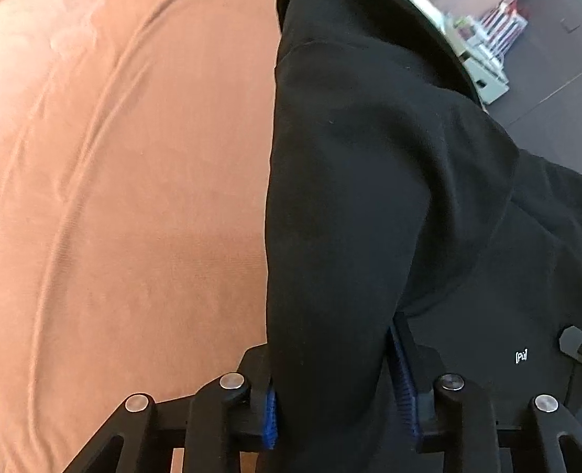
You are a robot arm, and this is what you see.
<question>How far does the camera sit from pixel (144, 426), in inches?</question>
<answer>2.3 in</answer>
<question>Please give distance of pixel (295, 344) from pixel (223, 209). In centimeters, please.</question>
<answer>17.1 cm</answer>
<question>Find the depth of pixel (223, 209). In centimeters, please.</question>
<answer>23.4 cm</answer>
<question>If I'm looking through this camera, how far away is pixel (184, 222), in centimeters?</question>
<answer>21.6 cm</answer>
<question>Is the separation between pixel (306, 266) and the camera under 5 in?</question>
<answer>yes</answer>
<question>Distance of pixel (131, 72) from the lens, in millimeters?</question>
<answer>245 mm</answer>
